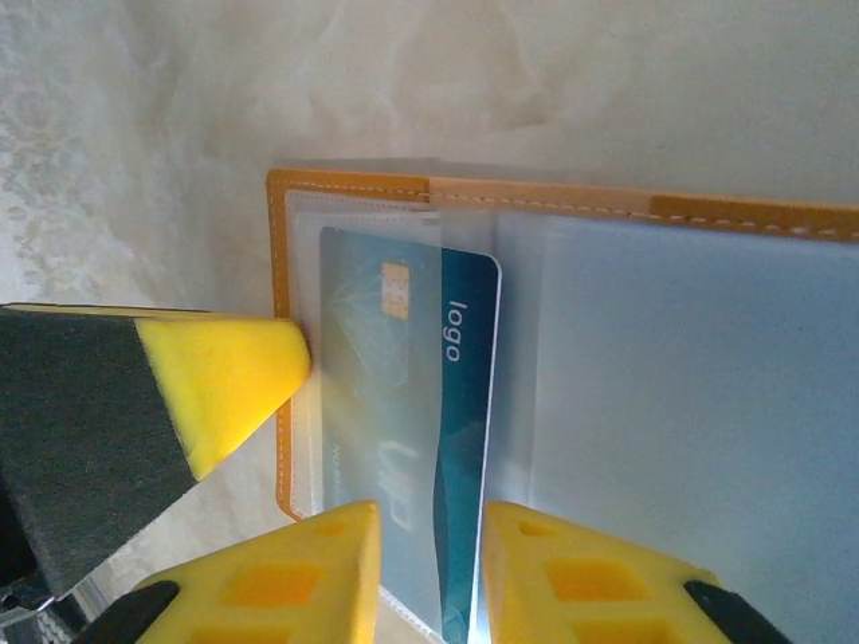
[request] how far left right up down to get on the blue-teal credit card @ column 403, row 403
(in m)
[reply] left 0.006m, up 0.007m
[request] Given the gripper's current pointing direction, how far ahead of the fingertips is the blue-teal credit card @ column 403, row 403?
A: 0.029m
B: 0.014m
C: 0.126m
D: 0.061m
[reply] A
